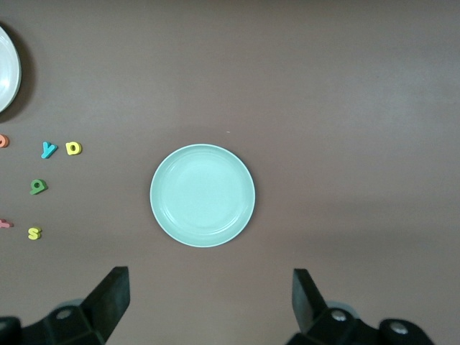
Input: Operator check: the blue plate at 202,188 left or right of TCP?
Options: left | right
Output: left
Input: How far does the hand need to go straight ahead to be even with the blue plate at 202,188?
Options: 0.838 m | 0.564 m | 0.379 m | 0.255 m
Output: 0.379 m
